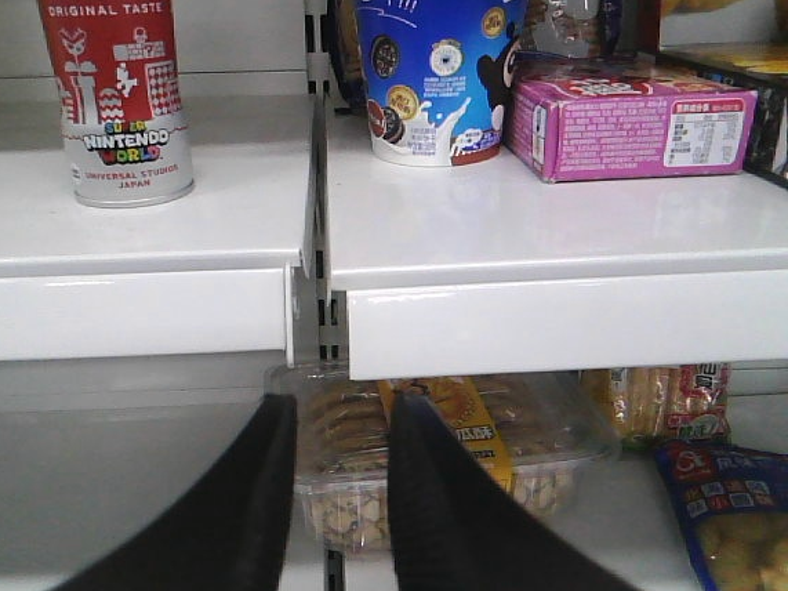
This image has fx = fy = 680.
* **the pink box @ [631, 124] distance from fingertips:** 22.7 cm
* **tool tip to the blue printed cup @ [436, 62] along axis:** 22.3 cm
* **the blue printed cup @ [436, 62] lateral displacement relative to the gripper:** 4.4 cm to the right
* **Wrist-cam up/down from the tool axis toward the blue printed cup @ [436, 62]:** up
